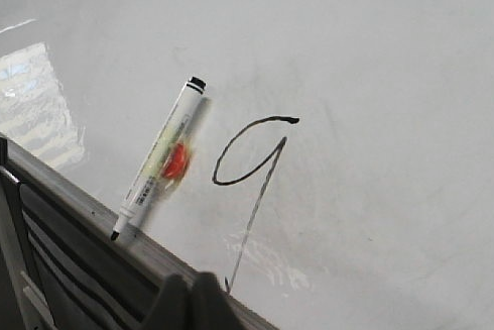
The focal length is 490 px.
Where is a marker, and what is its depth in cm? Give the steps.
Location: (188, 102)
Endpoints: (117, 236), (199, 80)
Size in pixels = sqrt((199 - 117)^2 + (236 - 80)^2) = 176 px
True size: about 13.5 cm
Distance from the camera = focal length * true size / size in pixels = 490 * 13.5 / 176 = 37.6 cm
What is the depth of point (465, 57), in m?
0.26
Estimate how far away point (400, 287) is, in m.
0.25
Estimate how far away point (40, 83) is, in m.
0.60
